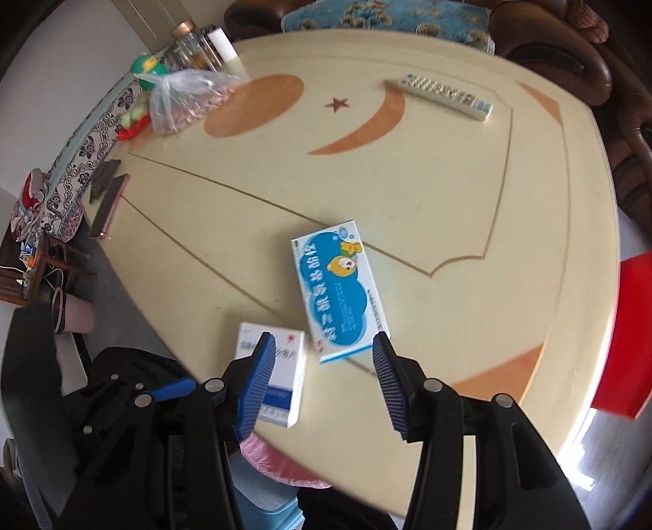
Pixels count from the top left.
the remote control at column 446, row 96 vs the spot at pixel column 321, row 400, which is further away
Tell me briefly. The remote control at column 446, row 96 is deeper.
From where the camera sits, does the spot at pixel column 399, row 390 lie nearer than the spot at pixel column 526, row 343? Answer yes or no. Yes.
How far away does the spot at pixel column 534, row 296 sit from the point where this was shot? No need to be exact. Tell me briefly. I'd estimate 18 cm.
